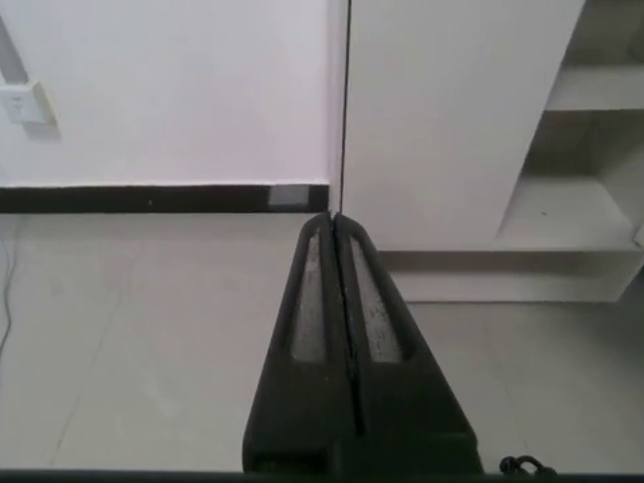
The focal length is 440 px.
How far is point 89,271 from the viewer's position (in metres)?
0.75

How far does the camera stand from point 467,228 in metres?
0.61

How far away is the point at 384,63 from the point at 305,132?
0.33 m

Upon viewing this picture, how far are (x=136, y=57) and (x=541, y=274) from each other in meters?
0.75

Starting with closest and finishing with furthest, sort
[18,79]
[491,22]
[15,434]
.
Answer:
1. [491,22]
2. [15,434]
3. [18,79]

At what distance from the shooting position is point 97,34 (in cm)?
64.7

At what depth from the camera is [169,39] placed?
65.6 centimetres

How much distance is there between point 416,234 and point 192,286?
38.4 centimetres

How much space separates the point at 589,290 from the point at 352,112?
1.764 feet

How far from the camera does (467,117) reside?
0.49 metres

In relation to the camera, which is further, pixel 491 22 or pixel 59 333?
pixel 59 333

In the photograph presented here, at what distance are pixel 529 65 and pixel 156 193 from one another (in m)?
0.65

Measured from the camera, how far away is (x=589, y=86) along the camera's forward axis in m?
0.59

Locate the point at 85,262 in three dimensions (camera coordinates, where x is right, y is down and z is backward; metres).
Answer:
(-0.434, 0.038, -0.765)

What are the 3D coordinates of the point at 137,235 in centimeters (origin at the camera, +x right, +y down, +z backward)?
(-35.5, -1.1, -81.1)

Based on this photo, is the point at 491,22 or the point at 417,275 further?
the point at 417,275

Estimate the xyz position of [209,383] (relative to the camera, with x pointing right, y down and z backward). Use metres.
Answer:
(-0.163, 0.205, -0.616)

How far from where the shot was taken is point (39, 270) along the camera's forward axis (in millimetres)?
752

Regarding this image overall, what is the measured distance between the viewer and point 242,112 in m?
0.74

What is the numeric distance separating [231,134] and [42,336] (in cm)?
45.6

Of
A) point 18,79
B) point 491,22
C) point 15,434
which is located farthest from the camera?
point 18,79

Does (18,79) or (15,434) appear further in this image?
(18,79)

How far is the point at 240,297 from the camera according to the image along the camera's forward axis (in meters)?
0.72
